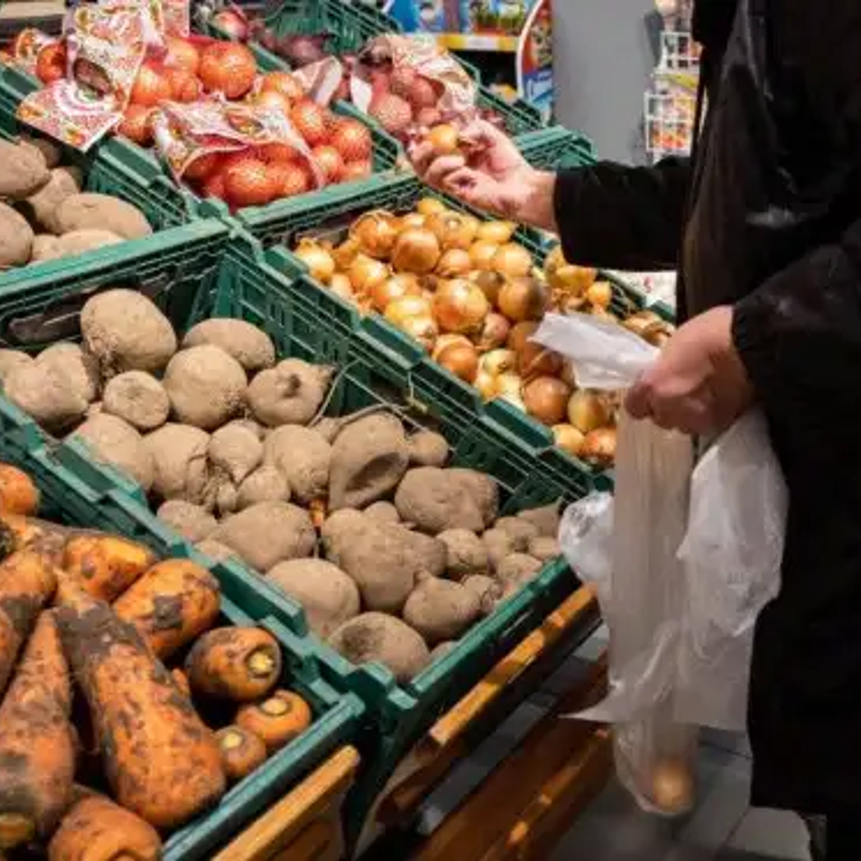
**Find the depth of the carrot at pixel (139,716).**
I'd estimate 114 centimeters.

**Planning a pinch grasp on the carrot at pixel (139,716): how wide is it?**
Around 6 centimeters across.

**What distance is the white plastic bag from the camera at?**
I'd estimate 130 centimeters.

